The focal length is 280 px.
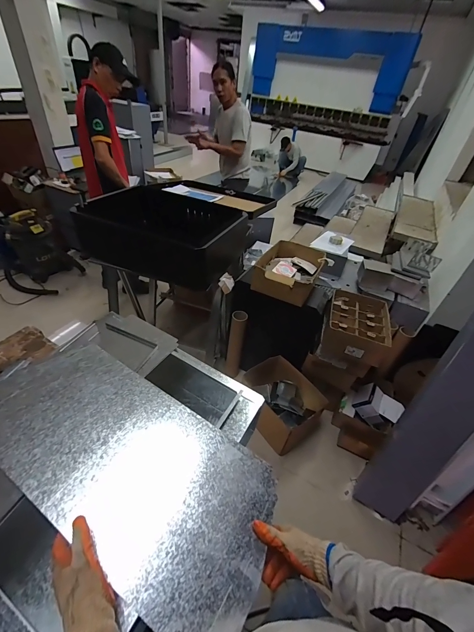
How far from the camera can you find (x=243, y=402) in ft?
2.520

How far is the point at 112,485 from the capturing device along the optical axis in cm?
56.2

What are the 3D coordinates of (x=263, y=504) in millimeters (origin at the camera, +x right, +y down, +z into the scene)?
(58, 406, 595)

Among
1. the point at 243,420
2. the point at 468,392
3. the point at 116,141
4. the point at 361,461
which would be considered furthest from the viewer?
the point at 116,141

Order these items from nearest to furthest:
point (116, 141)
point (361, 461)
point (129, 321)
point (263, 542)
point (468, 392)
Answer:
point (263, 542), point (129, 321), point (468, 392), point (361, 461), point (116, 141)

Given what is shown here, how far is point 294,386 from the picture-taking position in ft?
5.282

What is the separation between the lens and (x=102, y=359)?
0.758 m

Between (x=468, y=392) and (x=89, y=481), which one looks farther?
(x=468, y=392)

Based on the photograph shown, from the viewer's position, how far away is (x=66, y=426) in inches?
24.34

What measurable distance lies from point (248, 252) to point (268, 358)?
916mm

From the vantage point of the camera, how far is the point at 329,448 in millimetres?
1555

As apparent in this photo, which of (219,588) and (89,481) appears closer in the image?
(219,588)

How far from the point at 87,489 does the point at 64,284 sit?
7.623 ft

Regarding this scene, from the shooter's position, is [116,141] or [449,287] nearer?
[449,287]

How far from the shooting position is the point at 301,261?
157.8 centimetres

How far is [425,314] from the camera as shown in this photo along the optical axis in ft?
5.086

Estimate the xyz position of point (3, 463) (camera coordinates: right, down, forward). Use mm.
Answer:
(-464, 294, 548)

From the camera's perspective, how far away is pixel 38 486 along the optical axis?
53.3cm

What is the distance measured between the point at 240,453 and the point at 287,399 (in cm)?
96.1

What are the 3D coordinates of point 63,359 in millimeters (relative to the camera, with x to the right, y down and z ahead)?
(-466, 118, 739)

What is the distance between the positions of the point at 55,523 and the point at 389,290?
1.749 metres

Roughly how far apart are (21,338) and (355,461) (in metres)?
1.726

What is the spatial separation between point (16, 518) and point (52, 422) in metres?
0.319
